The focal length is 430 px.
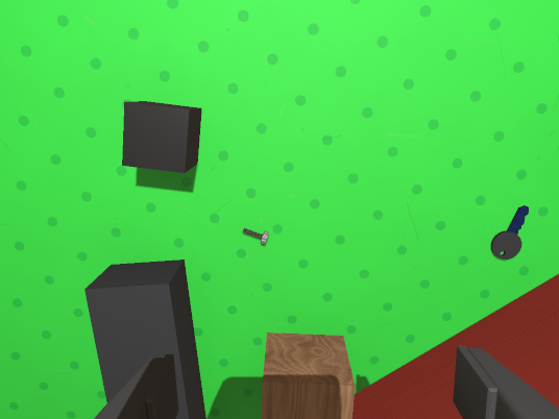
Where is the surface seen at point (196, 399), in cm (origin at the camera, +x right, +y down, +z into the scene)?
(-6.4, 14.6, 33.3)

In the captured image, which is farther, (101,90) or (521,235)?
(521,235)

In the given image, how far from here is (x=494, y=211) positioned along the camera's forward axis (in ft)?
1.015

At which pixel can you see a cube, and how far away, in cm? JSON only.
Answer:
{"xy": [307, 391], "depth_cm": 28.1}

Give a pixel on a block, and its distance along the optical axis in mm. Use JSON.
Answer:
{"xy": [161, 136], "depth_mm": 262}

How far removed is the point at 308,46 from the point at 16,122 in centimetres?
21.0

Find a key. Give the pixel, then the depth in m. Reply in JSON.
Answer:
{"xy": [510, 237], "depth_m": 0.311}

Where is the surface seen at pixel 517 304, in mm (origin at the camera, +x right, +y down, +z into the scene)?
(461, 184, 825)

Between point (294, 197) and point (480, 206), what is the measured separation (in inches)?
5.33

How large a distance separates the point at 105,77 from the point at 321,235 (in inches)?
7.37

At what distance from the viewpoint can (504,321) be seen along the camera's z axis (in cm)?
81.2

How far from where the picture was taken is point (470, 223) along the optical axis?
1.024 ft

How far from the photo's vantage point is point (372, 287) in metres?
0.327

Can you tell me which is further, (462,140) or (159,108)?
(462,140)

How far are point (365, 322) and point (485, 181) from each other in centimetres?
13.8

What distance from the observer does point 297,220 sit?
1.031 ft

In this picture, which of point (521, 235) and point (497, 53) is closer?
point (497, 53)

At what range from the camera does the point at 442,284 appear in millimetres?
325

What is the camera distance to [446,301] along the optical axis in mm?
328

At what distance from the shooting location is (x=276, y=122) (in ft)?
0.972

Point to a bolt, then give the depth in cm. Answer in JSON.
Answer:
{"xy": [257, 235], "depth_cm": 31.1}
